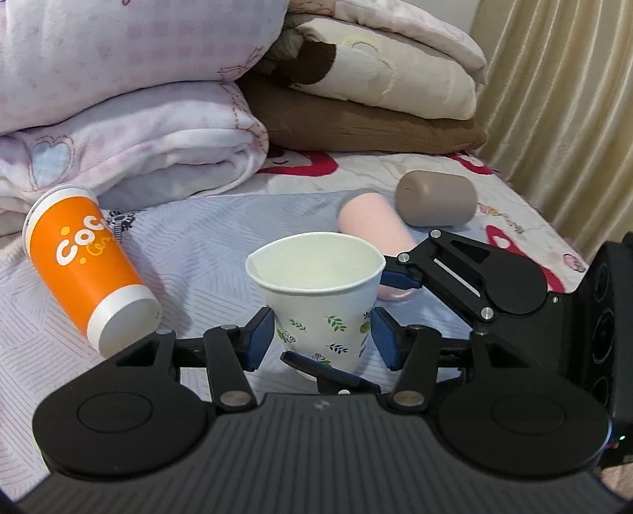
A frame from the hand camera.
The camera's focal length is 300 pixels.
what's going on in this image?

A black gripper with blue fingertips is around a white leaf-patterned paper cup on a bed, with other cups lying nearby, folded bedding behind and a second gripper at the right.

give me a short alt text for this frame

Robot gripper at a leaf-print paper cup on a bed, among other cups and stacked bedding.

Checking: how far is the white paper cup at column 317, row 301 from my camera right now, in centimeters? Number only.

12.6

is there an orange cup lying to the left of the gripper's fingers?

Yes, a tipped orange one

